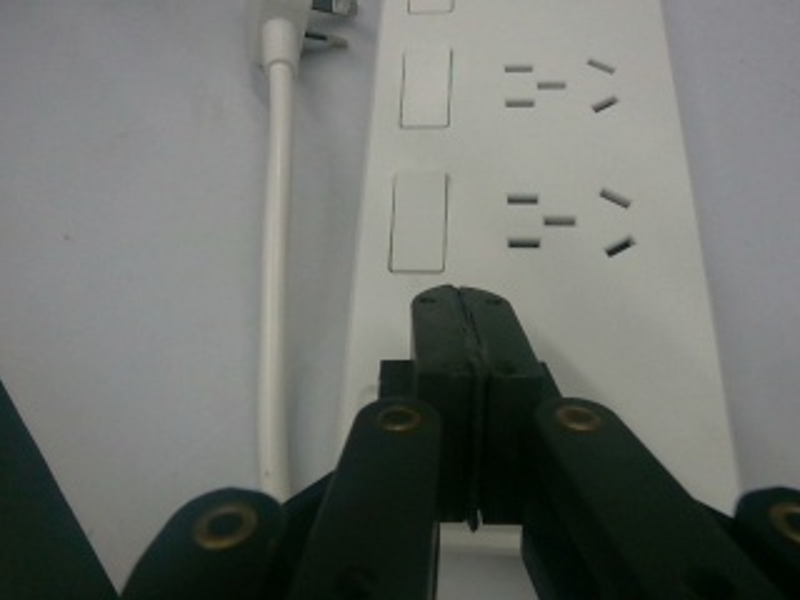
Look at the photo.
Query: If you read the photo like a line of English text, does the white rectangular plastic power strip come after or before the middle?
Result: After
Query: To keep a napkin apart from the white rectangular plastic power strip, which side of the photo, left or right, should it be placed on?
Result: Left
